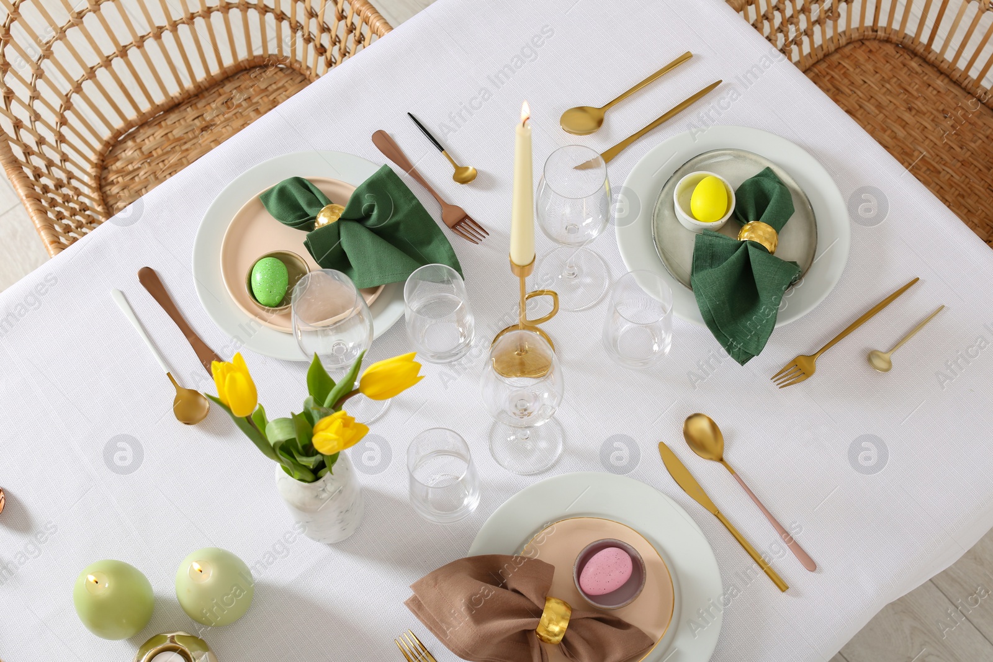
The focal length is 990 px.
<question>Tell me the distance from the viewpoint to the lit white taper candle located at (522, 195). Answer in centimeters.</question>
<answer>Roughly 86.1 cm.</answer>
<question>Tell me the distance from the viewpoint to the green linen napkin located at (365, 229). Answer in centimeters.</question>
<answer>Roughly 113.3 cm.</answer>
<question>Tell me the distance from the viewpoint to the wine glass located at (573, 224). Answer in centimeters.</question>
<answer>Roughly 106.8 cm.</answer>
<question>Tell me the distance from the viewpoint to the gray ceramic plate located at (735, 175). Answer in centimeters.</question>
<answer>Roughly 117.8 cm.</answer>
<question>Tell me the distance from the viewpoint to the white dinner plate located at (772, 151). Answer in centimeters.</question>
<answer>Roughly 119.7 cm.</answer>
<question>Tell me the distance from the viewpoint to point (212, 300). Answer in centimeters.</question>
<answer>Roughly 115.2 cm.</answer>
